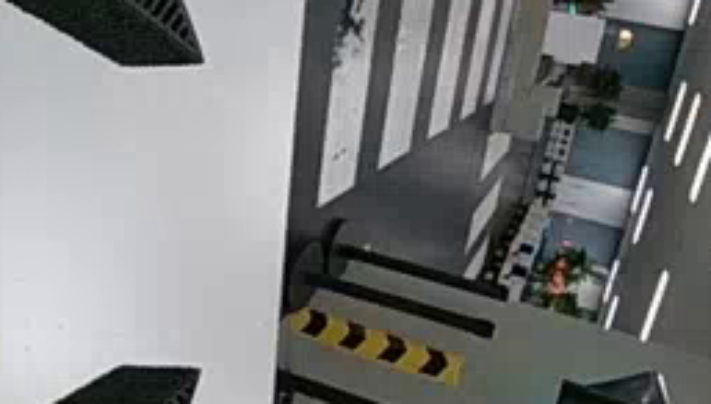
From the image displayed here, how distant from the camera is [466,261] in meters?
7.546

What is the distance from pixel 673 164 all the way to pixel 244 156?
36.204 feet

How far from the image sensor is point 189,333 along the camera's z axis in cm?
57.9

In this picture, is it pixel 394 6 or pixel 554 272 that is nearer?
pixel 394 6

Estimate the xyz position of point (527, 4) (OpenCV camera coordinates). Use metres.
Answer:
(1.887, -2.173, 6.465)

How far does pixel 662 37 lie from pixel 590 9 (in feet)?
18.541

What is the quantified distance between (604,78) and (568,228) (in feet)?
12.347

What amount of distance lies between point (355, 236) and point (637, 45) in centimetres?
1271.7

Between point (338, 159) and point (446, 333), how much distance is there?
96.3 cm

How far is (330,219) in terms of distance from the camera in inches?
114.68

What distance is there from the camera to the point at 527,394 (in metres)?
2.427

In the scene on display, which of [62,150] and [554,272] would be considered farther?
[554,272]

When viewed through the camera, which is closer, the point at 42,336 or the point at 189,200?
the point at 42,336

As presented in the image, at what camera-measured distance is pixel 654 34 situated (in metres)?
13.307

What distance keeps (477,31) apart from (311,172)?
270.9cm

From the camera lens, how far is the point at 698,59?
412.06 inches

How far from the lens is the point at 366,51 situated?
277.6 centimetres

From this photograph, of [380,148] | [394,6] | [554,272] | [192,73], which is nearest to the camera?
[192,73]

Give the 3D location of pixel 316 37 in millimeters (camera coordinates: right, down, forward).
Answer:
(-140, -624, 2310)

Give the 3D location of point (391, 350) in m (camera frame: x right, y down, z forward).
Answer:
(0.161, 0.645, 2.594)

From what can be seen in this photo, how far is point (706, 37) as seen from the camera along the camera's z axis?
1025.5 cm

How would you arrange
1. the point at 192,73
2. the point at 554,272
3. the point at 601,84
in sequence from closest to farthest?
the point at 192,73
the point at 554,272
the point at 601,84

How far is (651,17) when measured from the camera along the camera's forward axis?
13.295 m
